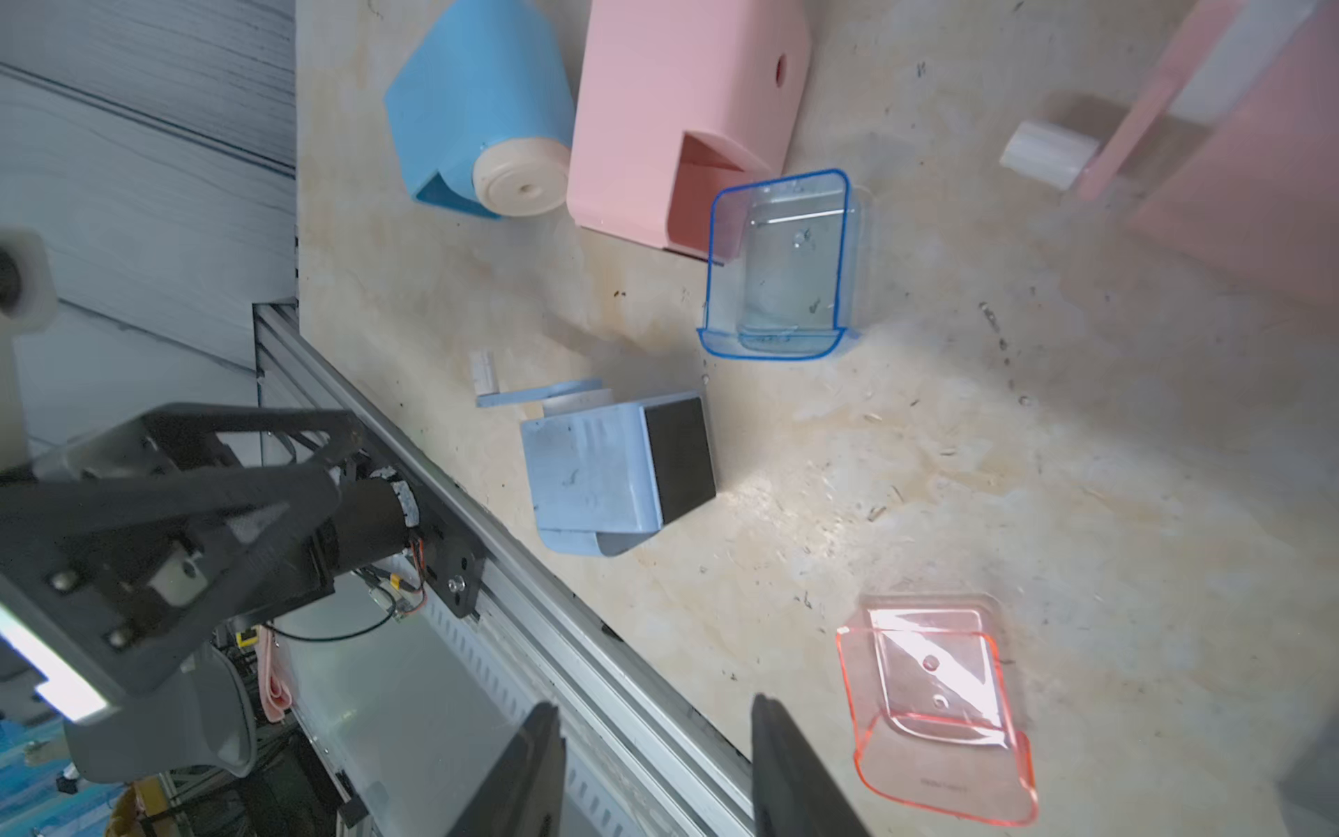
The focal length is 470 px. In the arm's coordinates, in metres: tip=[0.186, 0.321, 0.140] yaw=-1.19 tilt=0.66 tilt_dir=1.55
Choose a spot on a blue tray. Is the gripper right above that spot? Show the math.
Blue tray: pixel (782, 268)
Where the gripper would land: (838, 518)
Error right in the picture ≈ -0.029 m
Error up in the picture ≈ 0.095 m
Picture right, in the arm's axes = (cos(yaw), sin(yaw)) = (cos(-1.19), sin(-1.19)) = (0.372, -0.928)
Picture up, in the arm's axes = (-sin(yaw), cos(yaw)) = (0.928, 0.372)
Move = error right · picture right + error up · picture up = -0.029 · (0.372, -0.928) + 0.095 · (0.928, 0.372) = (0.077, 0.062) m
Target = tip + move = (0.186, 0.321) + (0.077, 0.062) = (0.263, 0.383) m
Distance to move = √(0.077² + 0.062²) = 0.099 m
Lined up (within 0.02 m)? 0.099 ≥ 0.02, so no
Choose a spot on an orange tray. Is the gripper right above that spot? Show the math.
Orange tray: pixel (941, 711)
Where the gripper would land: (838, 518)
Error right in the picture ≈ 0.045 m
Error up in the picture ≈ -0.065 m
Picture right, in the arm's axes = (cos(yaw), sin(yaw)) = (cos(-1.19), sin(-1.19)) = (0.372, -0.928)
Picture up, in the arm's axes = (-sin(yaw), cos(yaw)) = (0.928, 0.372)
Move = error right · picture right + error up · picture up = 0.045 · (0.372, -0.928) + (-0.065) · (0.928, 0.372) = (-0.044, -0.066) m
Target = tip + move = (0.186, 0.321) + (-0.044, -0.066) = (0.142, 0.255) m
Distance to move = √((-0.044)² + (-0.066)²) = 0.079 m
Lined up (within 0.02 m)? 0.079 ≥ 0.02, so no
